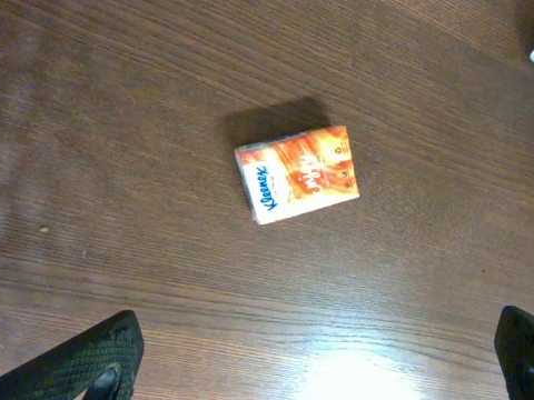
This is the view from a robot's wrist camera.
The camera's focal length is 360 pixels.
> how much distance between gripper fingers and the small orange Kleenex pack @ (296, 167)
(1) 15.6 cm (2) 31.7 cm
1
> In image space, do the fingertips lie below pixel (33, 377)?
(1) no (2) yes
1
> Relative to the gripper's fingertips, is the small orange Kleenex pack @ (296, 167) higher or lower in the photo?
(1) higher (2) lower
1
